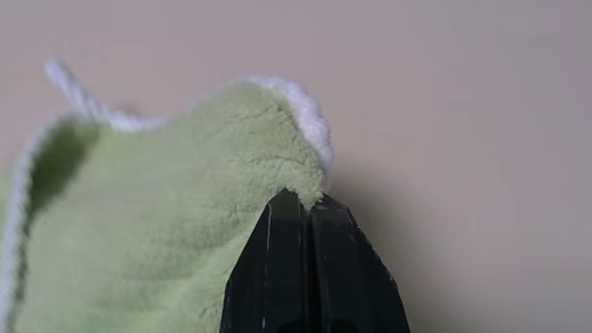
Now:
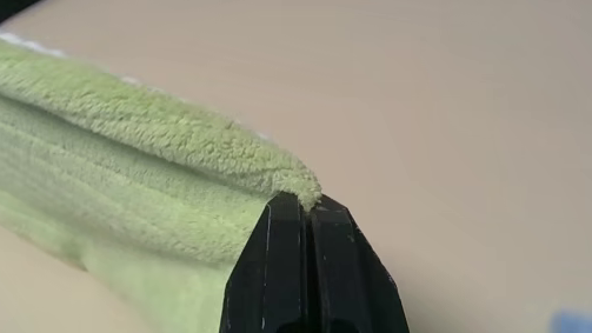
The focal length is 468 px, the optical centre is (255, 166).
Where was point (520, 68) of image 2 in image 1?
out of view
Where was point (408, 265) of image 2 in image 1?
out of view
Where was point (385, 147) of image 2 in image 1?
[574, 50]
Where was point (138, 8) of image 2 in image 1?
out of view
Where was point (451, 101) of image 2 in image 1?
out of view
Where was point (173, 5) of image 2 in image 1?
out of view
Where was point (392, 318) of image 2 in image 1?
on the gripper
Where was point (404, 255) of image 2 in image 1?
out of view
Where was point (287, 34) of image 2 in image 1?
out of view
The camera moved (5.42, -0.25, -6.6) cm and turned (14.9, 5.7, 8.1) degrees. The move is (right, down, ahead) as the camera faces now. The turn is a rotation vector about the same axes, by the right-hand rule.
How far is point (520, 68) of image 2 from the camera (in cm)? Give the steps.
Same point in image 1: out of view, so can't triangulate
Depth ≈ 43.5 cm
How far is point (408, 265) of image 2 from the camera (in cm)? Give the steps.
Same point in image 1: out of view, so can't triangulate
Depth ≈ 29.4 cm
